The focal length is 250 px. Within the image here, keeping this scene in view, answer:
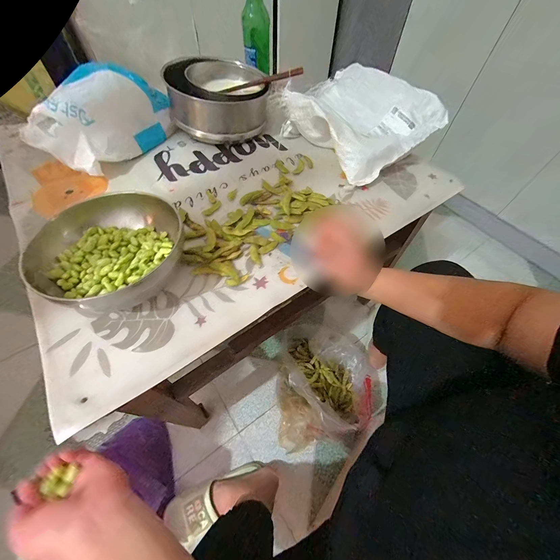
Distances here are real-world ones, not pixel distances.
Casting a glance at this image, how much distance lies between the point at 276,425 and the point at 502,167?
121.5 centimetres

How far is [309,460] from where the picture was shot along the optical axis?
67.0 centimetres

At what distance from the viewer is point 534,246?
100.3cm

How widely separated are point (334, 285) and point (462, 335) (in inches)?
7.65

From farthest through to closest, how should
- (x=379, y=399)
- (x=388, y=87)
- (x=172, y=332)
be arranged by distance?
(x=379, y=399) > (x=388, y=87) > (x=172, y=332)

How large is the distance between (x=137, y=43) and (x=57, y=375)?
30.84 inches

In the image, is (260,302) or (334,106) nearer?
(260,302)

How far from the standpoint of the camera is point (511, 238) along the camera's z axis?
3.428ft

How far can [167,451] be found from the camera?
2.121ft

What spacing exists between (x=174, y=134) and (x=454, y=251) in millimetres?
1188

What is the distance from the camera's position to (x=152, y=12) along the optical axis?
0.585 m

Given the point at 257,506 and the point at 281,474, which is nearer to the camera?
the point at 257,506

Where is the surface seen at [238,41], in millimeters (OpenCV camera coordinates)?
(-108, -620, 643)

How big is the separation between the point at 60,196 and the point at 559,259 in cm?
155.7

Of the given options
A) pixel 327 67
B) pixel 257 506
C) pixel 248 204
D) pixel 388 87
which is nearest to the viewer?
pixel 248 204

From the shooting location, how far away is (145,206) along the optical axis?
360 millimetres

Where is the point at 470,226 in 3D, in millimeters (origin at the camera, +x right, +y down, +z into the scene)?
(846, -236, 1097)

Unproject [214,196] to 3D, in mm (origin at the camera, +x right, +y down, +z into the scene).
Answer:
(-123, -159, 469)

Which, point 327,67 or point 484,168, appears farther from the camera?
point 327,67

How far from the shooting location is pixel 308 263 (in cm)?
37.7

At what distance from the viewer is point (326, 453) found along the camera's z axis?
67.7 cm

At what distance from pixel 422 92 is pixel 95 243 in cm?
68.4

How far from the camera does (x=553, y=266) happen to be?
97.6cm
